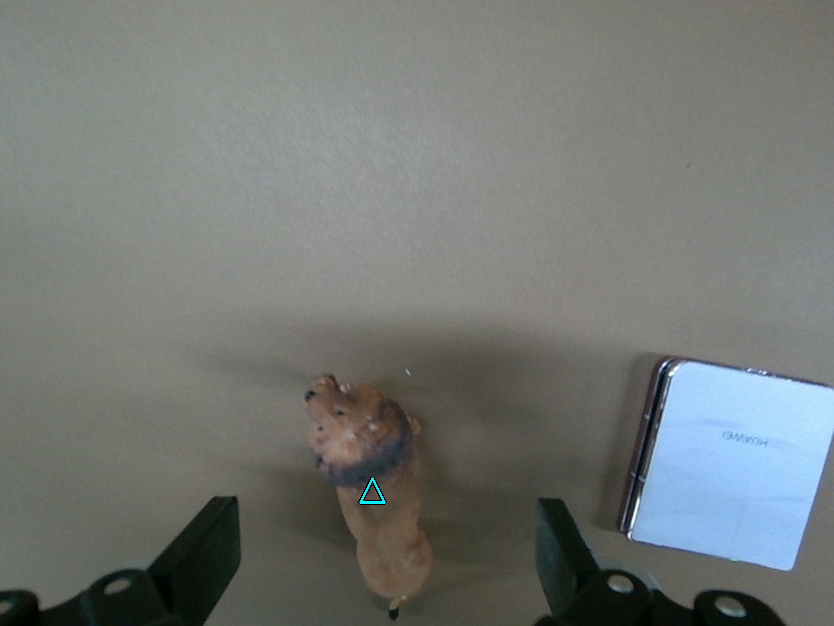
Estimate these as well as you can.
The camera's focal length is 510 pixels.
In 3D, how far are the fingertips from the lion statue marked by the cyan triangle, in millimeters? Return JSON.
{"result_mm": 10}
